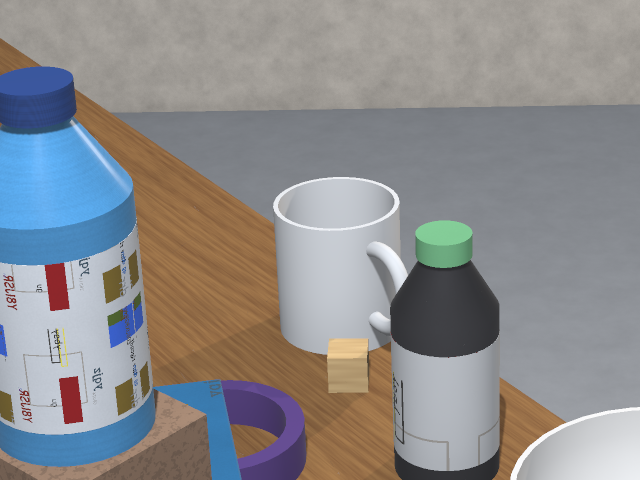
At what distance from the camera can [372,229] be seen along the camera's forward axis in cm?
107.4

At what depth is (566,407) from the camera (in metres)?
2.802

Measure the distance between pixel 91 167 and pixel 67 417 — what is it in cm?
10.0

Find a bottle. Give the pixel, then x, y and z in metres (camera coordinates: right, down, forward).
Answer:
(445, 362), at (0.066, 0.064, 0.928)

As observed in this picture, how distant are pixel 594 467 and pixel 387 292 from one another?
227 mm

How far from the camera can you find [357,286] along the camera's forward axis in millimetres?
1086

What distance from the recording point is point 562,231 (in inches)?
132.60

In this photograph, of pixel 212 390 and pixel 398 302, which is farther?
pixel 398 302

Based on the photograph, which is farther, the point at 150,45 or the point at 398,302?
the point at 150,45

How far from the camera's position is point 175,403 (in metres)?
0.734

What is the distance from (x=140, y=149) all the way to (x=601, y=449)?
0.604m

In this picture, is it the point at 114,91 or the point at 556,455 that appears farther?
the point at 114,91

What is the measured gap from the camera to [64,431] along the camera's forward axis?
688 mm

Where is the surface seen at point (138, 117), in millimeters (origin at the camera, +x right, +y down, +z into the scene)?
(-410, -277, 3981)

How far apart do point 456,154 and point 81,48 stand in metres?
0.889

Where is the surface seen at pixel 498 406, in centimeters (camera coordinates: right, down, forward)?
(9.8, 9.1, 96.4)

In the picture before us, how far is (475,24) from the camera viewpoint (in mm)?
3865

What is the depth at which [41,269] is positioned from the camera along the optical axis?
0.656m
